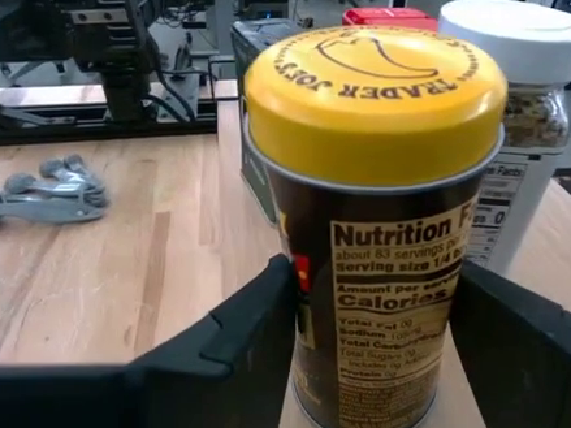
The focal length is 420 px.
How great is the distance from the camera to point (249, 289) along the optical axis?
0.086m

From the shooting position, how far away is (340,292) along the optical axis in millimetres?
82

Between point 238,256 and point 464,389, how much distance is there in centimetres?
10.5

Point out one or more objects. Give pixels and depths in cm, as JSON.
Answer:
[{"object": "white-capped jar", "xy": [520, 120], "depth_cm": 11.6}, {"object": "yellow-lidded amber jar", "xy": [373, 211], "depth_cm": 6.8}]

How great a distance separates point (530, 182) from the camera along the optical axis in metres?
0.127

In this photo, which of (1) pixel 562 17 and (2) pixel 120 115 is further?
(2) pixel 120 115

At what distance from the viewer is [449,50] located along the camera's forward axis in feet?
0.246

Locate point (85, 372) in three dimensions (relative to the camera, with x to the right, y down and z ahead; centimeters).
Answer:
(-1.6, 1.3, 3.7)

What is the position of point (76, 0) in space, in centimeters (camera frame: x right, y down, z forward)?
(-16.0, -16.5, 34.3)

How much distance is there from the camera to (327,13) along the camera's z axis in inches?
138.34

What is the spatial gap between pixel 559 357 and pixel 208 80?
2.262 feet

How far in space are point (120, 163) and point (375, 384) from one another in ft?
1.587

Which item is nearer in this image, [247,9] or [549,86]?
[549,86]

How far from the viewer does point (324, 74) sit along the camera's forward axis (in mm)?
70

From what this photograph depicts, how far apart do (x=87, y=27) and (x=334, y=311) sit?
0.357 meters

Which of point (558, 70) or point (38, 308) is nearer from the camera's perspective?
point (558, 70)

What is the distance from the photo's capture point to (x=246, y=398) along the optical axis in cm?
6.5

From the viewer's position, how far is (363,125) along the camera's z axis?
60 mm
